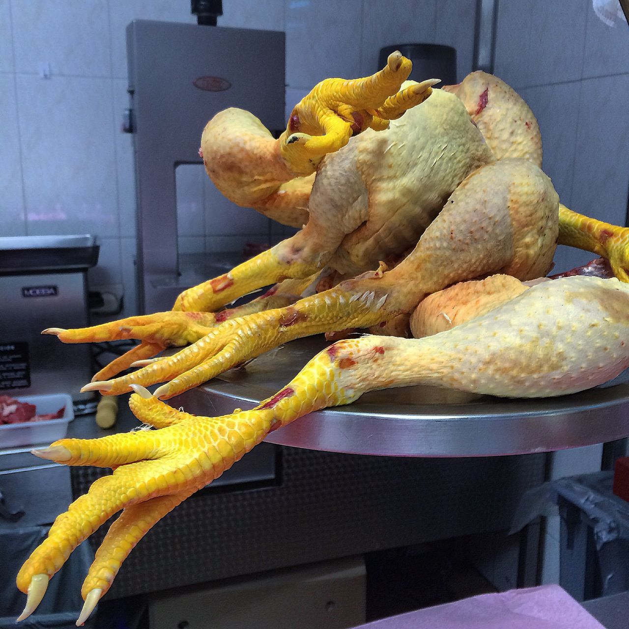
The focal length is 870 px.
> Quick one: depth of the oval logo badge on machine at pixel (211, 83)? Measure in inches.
Approximately 53.4 in.
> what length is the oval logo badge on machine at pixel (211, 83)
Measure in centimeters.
Approximately 6.0 cm.
